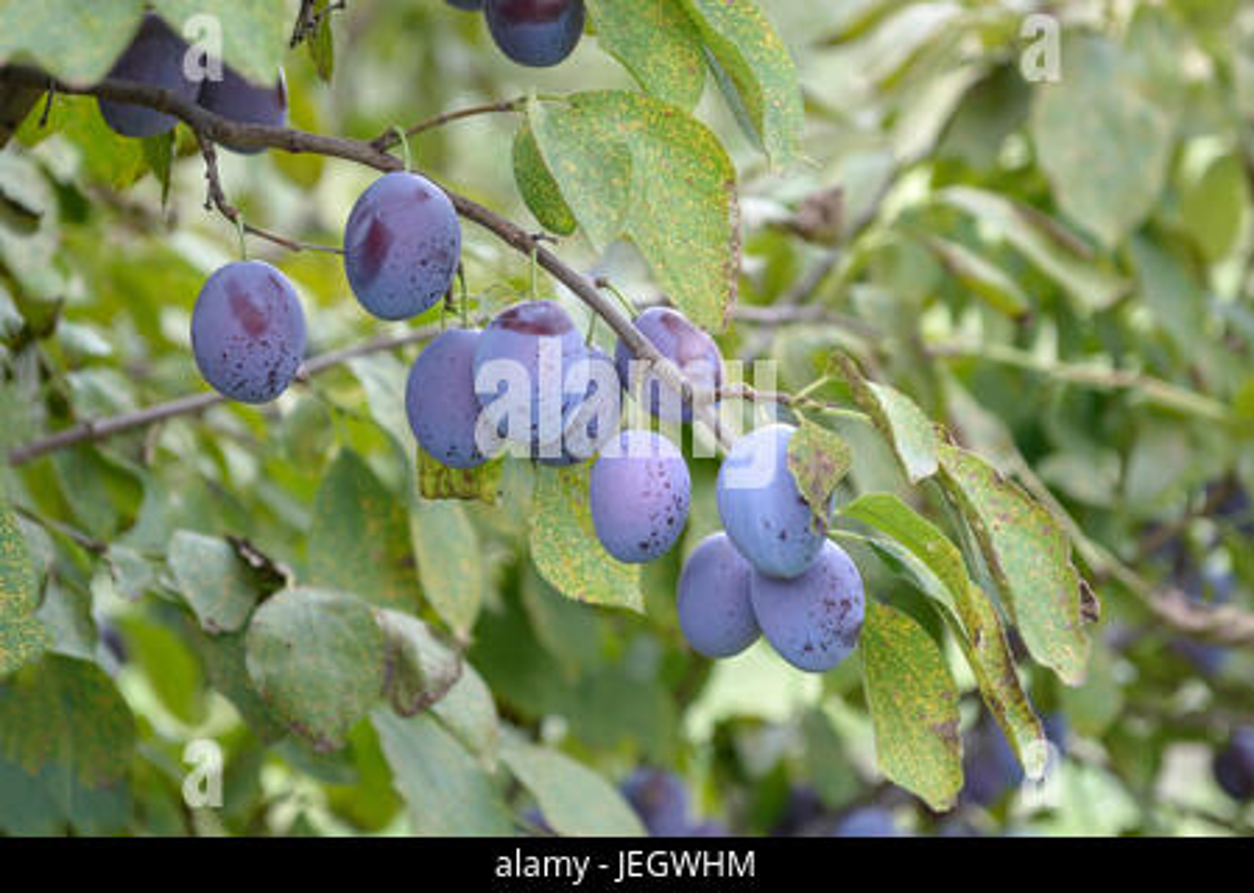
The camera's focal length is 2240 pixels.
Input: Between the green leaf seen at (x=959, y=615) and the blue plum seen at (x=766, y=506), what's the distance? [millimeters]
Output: 63 mm
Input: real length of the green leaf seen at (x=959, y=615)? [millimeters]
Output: 85 mm
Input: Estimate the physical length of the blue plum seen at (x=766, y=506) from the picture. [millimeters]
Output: 39 mm
